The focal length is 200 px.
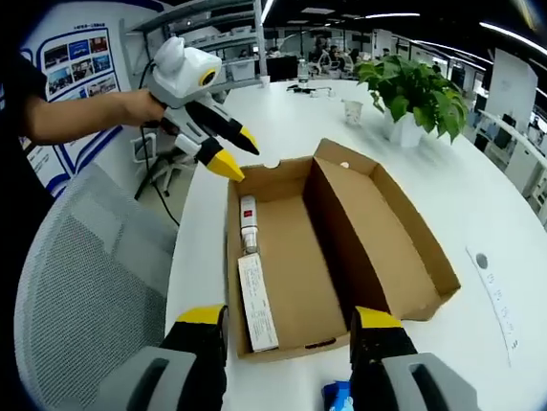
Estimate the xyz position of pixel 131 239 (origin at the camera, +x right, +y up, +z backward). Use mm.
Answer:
(-247, -54, -284)

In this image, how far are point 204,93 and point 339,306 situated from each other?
1.136ft

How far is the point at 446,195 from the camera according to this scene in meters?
0.370

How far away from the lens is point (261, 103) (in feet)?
3.058

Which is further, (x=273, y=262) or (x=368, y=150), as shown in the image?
(x=368, y=150)

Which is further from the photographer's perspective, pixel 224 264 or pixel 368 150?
pixel 368 150

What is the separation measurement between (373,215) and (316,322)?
18.2 centimetres

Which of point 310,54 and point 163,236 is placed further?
point 310,54

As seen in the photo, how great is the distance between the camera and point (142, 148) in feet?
5.066

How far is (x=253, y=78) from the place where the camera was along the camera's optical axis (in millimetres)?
1894

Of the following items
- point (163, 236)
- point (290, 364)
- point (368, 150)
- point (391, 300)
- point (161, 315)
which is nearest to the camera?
point (391, 300)

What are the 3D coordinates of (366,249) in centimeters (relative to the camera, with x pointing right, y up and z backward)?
(10.5, -5.0, -20.8)

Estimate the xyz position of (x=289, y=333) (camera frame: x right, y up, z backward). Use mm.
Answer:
(18, -167, -225)

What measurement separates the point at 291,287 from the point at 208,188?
30.7 cm

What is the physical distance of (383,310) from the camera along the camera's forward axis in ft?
0.534

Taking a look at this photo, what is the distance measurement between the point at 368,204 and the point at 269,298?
21.6 cm

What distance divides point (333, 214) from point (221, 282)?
201 mm

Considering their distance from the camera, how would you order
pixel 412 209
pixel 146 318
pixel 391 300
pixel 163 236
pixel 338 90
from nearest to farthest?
pixel 391 300, pixel 146 318, pixel 412 209, pixel 163 236, pixel 338 90

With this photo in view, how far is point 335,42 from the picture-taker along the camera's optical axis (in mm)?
4163

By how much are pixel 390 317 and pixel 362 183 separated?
12.75 inches

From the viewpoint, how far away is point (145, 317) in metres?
0.237

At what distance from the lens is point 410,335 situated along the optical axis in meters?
0.190

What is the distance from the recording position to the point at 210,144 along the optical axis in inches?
8.94
